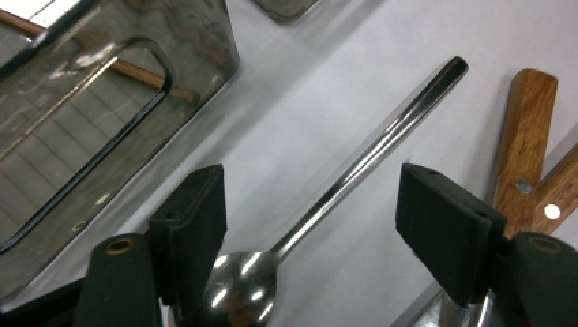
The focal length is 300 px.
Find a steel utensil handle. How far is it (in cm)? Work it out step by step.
Location: (438, 87)
Edge pixels: (278, 256), (464, 60)
Size in the image = √((464 − 278)² + (256 − 60)²) = 270 px
Actual size ≈ 13.1 cm
Depth = focal length × actual size / size in the image = 300 × 13.1 / 270 = 14.6 cm
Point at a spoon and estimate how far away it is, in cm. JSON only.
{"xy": [237, 301], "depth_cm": 12.3}
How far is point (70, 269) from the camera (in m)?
0.13
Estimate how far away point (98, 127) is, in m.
0.14
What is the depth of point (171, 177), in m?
0.14
